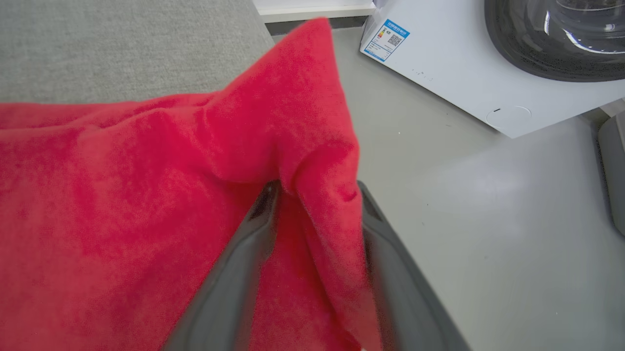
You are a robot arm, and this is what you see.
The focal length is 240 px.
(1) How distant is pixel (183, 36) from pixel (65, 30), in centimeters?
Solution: 5.7 cm
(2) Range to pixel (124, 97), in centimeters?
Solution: 11.8 cm
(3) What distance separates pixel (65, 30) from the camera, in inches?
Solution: 4.6 in
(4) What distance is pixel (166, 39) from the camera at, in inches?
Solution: 5.4 in
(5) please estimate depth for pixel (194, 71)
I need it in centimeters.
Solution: 13.9 cm
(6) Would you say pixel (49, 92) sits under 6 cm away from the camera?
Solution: nope
